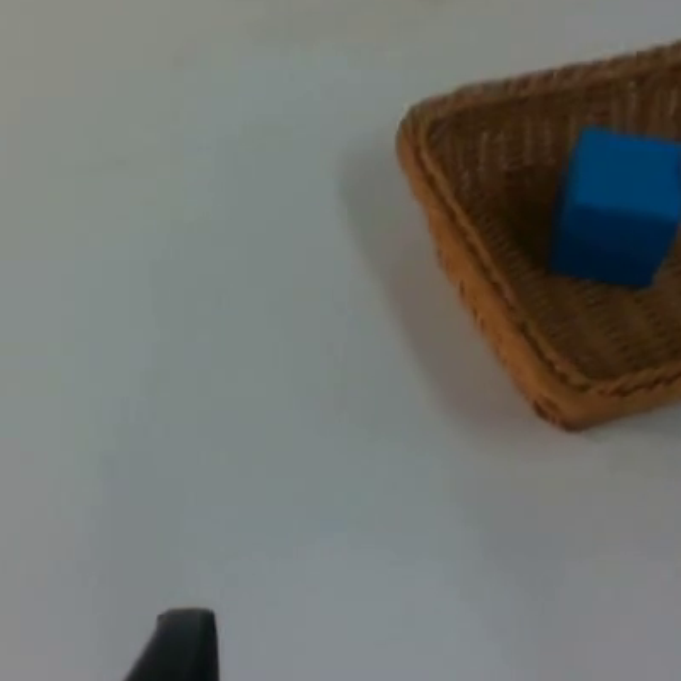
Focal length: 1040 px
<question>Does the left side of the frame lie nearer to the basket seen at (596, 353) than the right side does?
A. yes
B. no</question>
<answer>B. no</answer>
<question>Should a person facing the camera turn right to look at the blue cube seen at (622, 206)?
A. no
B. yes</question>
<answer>A. no</answer>
